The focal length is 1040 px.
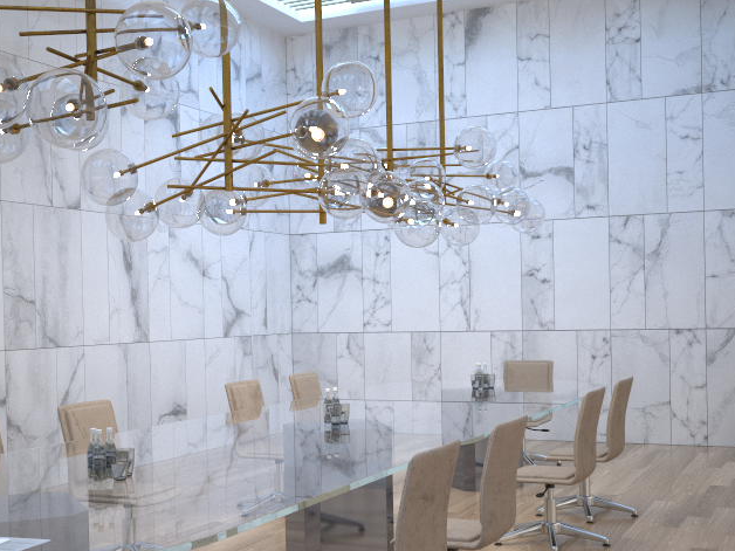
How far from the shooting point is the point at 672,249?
1124 centimetres

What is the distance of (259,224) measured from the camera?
12.5 metres

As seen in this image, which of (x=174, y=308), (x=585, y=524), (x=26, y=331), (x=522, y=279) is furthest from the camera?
(x=522, y=279)

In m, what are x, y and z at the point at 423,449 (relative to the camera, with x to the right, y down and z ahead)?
(0.27, 0.85, 5.04)

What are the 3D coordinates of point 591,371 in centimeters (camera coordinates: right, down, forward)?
(249, 107, 1156)

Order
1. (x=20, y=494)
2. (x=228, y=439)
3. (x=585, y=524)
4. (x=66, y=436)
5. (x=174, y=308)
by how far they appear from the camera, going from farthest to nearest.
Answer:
(x=174, y=308)
(x=585, y=524)
(x=66, y=436)
(x=228, y=439)
(x=20, y=494)

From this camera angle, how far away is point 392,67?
41.5 ft

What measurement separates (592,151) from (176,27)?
8512 millimetres

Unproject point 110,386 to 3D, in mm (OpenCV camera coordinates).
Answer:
(-2450, 1060, 9815)

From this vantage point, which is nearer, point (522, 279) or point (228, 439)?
point (228, 439)

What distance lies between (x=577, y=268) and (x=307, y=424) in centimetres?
609

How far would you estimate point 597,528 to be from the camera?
23.1ft

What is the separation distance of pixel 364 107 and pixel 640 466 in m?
5.85

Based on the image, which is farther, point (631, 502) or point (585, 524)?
point (631, 502)

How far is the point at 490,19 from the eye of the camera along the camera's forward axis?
12145 mm

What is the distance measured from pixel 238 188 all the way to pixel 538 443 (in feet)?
23.0

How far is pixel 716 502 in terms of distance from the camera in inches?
310

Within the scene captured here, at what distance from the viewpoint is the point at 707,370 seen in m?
11.1

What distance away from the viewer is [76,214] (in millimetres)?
9485

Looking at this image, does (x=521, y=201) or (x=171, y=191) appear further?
(x=521, y=201)

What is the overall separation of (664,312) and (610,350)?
708 millimetres

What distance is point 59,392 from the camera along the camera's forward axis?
9165 mm

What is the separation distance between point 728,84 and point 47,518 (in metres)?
9.44
